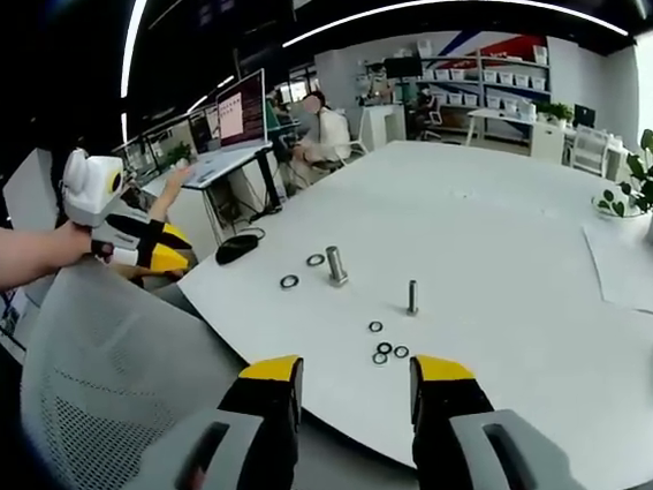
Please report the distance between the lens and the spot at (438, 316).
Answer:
29.4 cm
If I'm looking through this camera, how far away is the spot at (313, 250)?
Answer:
48.8 cm
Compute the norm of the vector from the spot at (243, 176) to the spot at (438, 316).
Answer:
224.4 cm
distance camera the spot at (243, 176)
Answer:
218.0 cm
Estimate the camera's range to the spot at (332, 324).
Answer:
32.8 cm
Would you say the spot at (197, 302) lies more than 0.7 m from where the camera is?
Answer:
no
